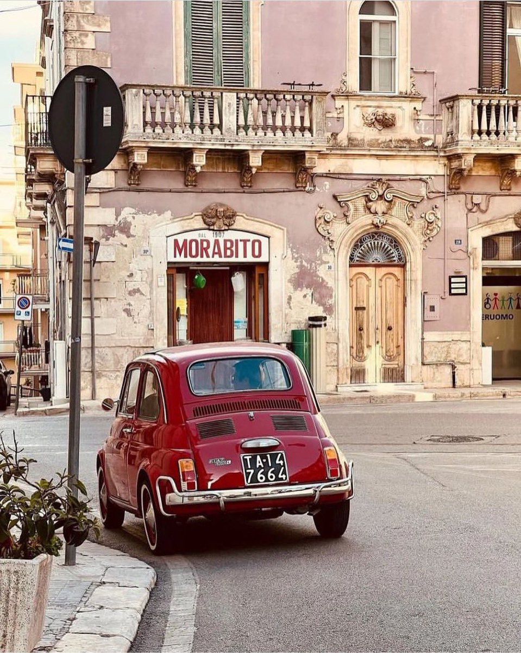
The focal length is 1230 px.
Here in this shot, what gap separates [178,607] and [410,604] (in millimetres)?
1409

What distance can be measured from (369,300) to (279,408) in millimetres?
18034

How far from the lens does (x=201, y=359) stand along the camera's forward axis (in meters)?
9.98

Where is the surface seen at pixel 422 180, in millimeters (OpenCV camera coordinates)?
(3624, -3243, 27375)

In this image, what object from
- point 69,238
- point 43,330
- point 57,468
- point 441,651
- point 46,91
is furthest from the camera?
point 43,330

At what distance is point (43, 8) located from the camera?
111ft

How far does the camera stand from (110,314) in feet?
84.8

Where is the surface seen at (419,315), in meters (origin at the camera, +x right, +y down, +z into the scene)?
(3.56, -0.24, 27.55)

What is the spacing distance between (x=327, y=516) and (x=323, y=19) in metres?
19.0

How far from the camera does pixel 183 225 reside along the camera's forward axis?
26156 mm

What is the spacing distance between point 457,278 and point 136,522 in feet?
56.9

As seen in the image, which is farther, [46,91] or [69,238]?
[46,91]

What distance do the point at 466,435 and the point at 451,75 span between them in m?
11.9

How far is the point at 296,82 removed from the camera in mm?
26703

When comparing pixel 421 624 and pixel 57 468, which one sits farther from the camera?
pixel 57 468

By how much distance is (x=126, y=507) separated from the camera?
1027cm

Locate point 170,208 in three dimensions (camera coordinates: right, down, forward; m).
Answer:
(-1.91, -2.52, 26.17)

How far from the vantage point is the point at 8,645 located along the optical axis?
571 centimetres

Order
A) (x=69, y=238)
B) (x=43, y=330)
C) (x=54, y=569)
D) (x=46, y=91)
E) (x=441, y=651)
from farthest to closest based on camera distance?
(x=43, y=330) → (x=46, y=91) → (x=69, y=238) → (x=54, y=569) → (x=441, y=651)

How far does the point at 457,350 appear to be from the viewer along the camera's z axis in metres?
27.8

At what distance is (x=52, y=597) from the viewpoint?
23.9 feet

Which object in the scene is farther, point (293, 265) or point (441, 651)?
point (293, 265)

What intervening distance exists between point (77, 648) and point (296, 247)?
69.3ft
